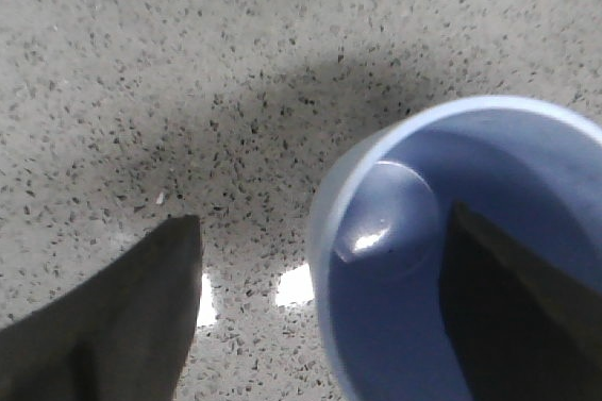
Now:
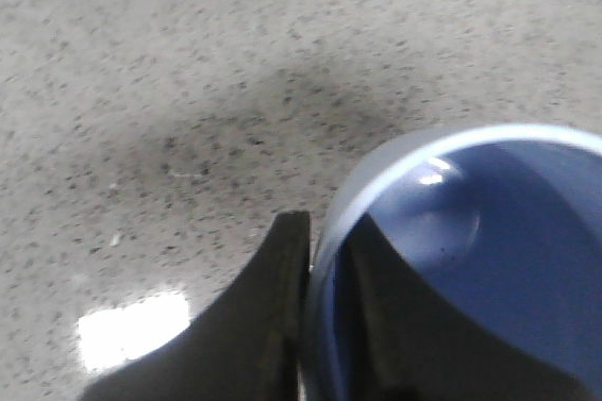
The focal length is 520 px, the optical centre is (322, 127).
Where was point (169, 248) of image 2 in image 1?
[216, 209]
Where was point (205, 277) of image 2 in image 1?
[254, 240]
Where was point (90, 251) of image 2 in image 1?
[135, 209]
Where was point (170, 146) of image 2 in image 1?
[219, 101]
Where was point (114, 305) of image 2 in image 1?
hidden
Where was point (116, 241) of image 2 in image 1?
[161, 200]
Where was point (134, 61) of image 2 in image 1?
[183, 9]
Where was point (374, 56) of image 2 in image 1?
[439, 11]
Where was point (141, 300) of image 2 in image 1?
hidden
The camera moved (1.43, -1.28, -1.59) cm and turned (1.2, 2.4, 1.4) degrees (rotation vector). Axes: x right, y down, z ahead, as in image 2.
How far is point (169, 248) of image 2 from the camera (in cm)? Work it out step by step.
Same point in image 1: (216, 209)
Lens distortion: small
Corrected for the turn = (216, 209) rotated by (-1.2, -2.4, -1.4) degrees = (195, 224)
Shift in x = 195 − 169 = 26 px
Pixels from centre = 195 − 322 = -127 px
Depth = (focal length × move right − pixels from centre × move ahead) ÷ shift = (520 × 1.43 − (-127) × (-1.59)) ÷ 26 = (743.6 − 201.93) ÷ 26 = 541.67 ÷ 26 = 20.8 cm
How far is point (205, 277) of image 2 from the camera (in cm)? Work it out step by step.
Same point in image 1: (254, 240)
Lens distortion: small
Corrected for the turn = (254, 240) rotated by (-1.2, -2.4, -1.4) degrees = (234, 254)
Shift in x = 234 − 205 = 29 px
Pixels from centre = 234 − 322 = -88 px
Depth = (focal length × move right − pixels from centre × move ahead) ÷ shift = (520 × 1.43 − (-88) × (-1.59)) ÷ 29 = (743.6 − 139.92) ÷ 29 = 603.68 ÷ 29 = 20.8 cm
